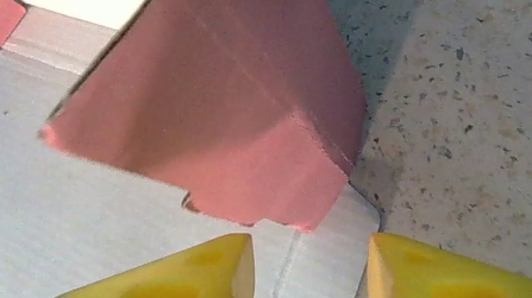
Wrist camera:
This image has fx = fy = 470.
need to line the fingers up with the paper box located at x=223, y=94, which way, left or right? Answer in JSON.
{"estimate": "left"}
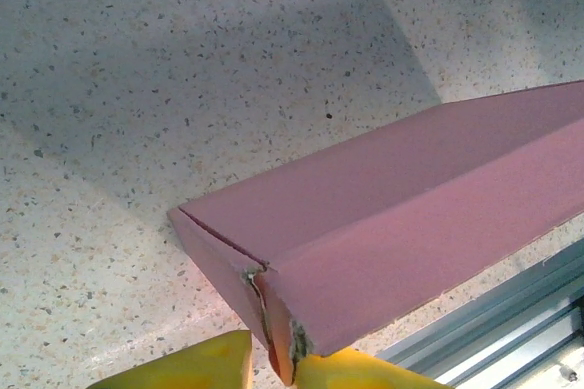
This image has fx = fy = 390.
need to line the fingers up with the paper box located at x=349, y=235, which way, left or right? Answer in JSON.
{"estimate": "right"}
